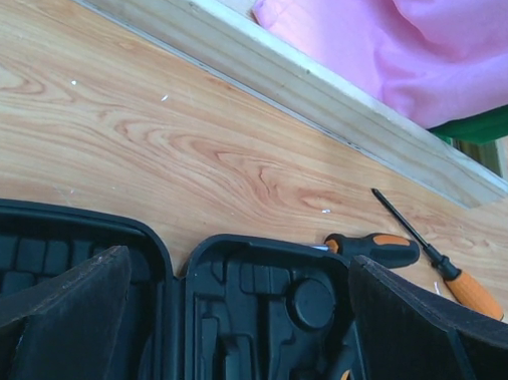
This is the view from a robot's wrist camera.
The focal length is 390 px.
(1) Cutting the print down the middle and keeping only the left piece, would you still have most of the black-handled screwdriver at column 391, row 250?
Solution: No
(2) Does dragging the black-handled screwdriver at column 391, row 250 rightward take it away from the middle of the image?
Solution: Yes
